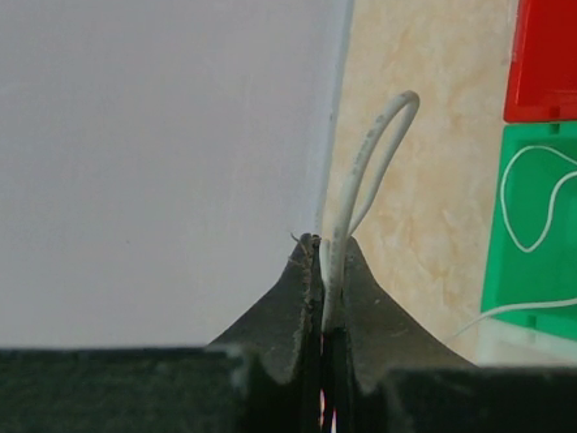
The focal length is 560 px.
Compute the depth of the spot at (54, 153) in camera coordinates. 470 mm.
Where along the depth axis is the spot at (425, 269), counting from the camera? 480 mm.
what is distance of the spot at (147, 124) to the camera 514 mm.
Could you estimate how far the spot at (56, 344) is from the camera? 488 mm.
How far away does the spot at (427, 97) sit from the point where this was shot? 499 mm.
How far away from the viewer does the spot at (463, 189) sit? 456 mm.
Looking at this photo, what's the depth of the spot at (70, 106)? 475 mm.
